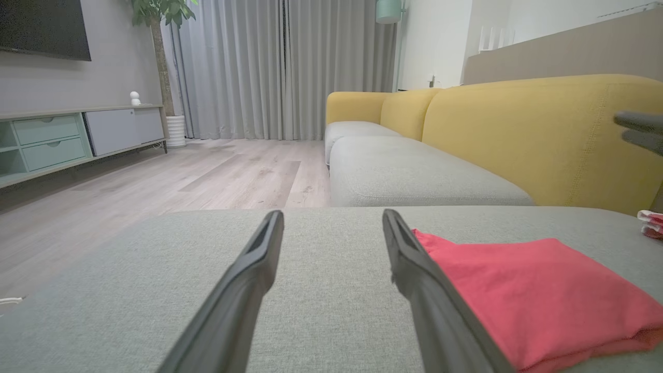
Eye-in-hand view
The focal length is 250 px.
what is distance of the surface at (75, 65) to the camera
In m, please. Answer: around 1.88 metres
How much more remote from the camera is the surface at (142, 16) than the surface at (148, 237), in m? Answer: around 2.13 metres
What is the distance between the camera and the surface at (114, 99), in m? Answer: around 2.29 metres
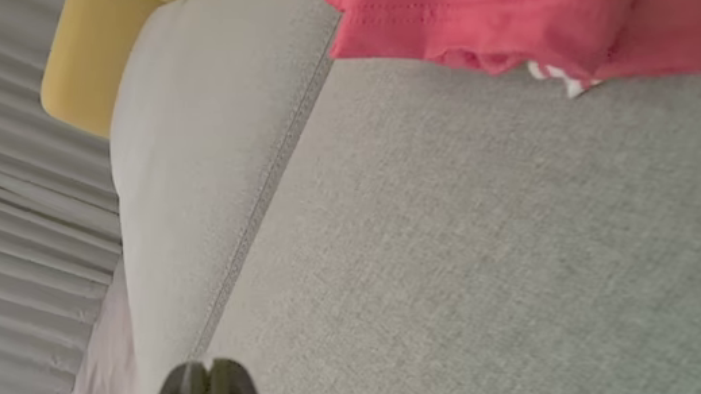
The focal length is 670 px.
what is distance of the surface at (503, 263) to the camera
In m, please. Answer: around 0.21 metres
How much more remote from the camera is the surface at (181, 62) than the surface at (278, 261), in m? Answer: around 0.83 metres
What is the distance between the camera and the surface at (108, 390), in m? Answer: around 2.66 metres
